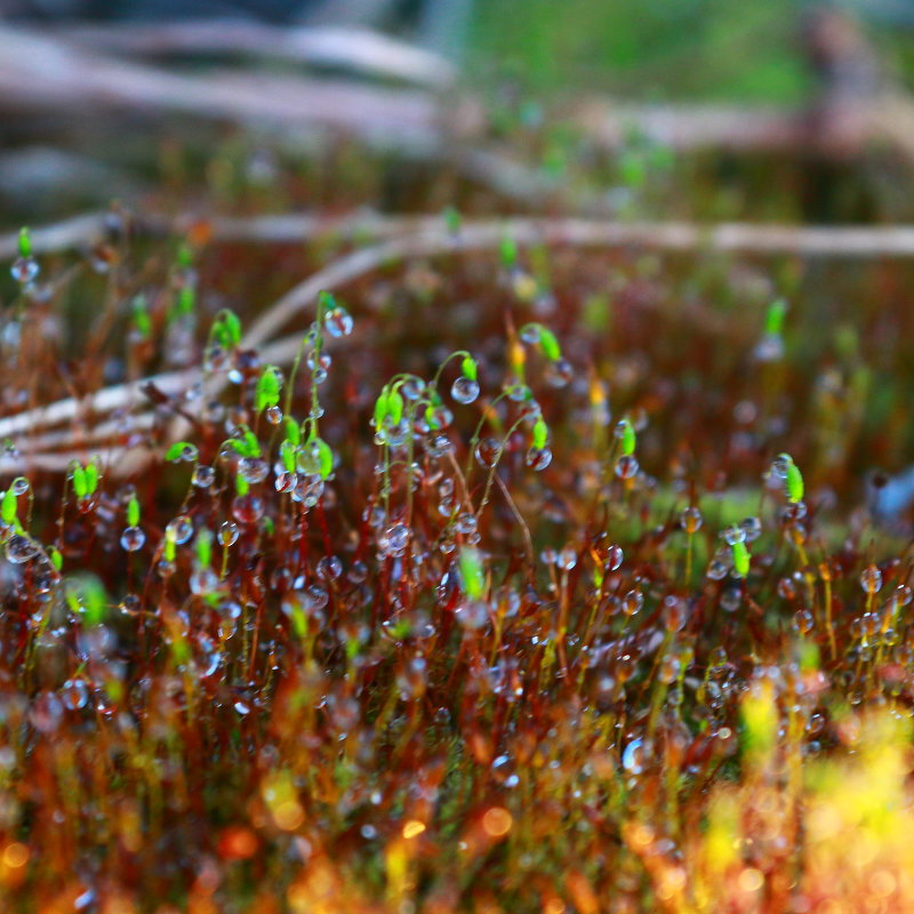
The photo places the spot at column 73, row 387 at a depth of seven inches.
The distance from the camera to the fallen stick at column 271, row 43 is nine inches.
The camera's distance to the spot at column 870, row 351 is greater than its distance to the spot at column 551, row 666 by two inches.
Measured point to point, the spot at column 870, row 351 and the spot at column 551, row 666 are three inches apart.
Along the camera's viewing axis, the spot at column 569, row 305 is eight inches out.
